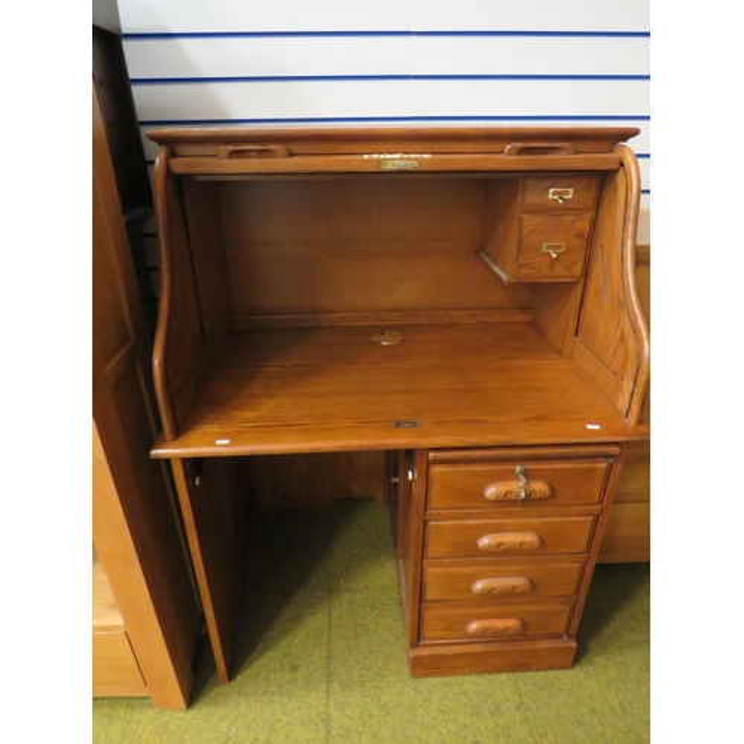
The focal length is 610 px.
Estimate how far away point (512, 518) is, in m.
1.276
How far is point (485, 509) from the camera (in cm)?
126.2
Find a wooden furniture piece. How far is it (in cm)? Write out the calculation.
Location: (128, 478)
Edges: (93, 90), (159, 706)
Size in the image = √((159 - 93)² + (706 - 90)²) = 620 px
Real size ≈ 126.0 cm
Depth = focal length × real size / size in the image = 610 × 126.0 / 620 = 124.0 cm
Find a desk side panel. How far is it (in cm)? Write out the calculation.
Location: (174, 308)
Edges: (165, 151), (177, 430)
Size in the image = √((177 - 165)² + (430 - 151)²) = 279 px
Real size ≈ 55.1 cm
Depth = focal length × real size / size in the image = 610 × 55.1 / 279 = 120.5 cm
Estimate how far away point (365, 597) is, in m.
1.676
